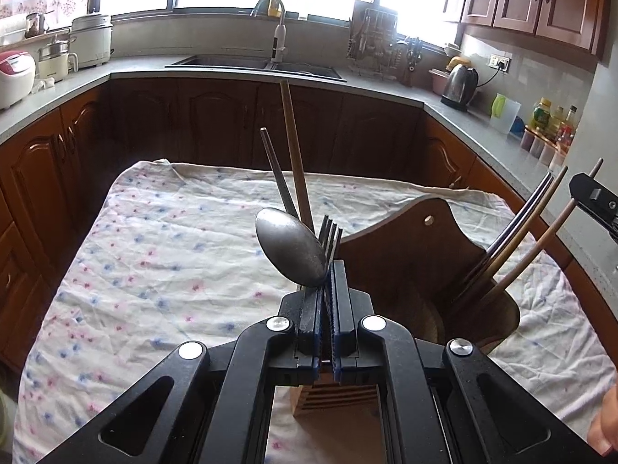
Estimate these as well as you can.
Operator: To retreat from the kettle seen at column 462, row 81, should a gripper at the image's centre head right or left in the picture?
A: left
B: right
Robot: A
Operator: Which side edge of the image, right or left, would the kettle reach first if pushed sideways along the shortest route out?
A: left
B: right
Robot: B
